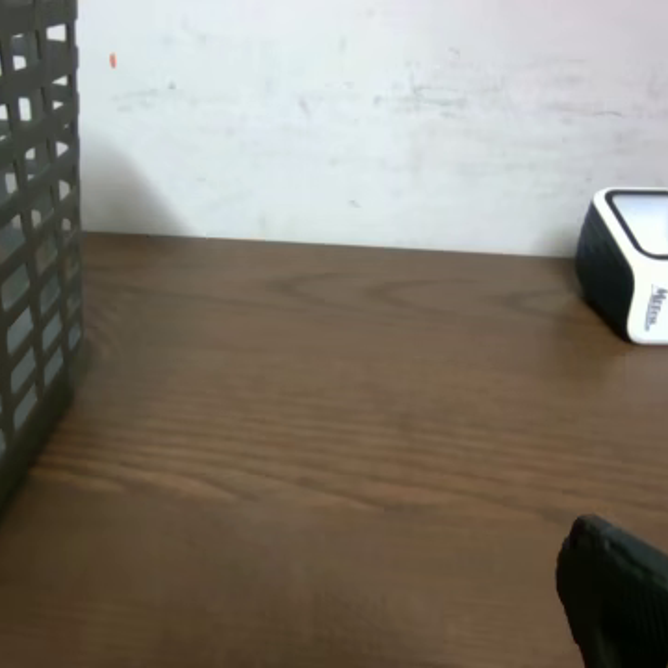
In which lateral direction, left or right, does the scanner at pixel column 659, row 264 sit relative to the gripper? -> Right.
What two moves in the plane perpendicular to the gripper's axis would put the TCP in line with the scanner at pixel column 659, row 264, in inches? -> It's 11.0 in right and 2.8 in down.
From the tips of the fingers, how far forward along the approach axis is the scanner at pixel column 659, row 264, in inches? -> Roughly 13.3 in ahead of the tips.
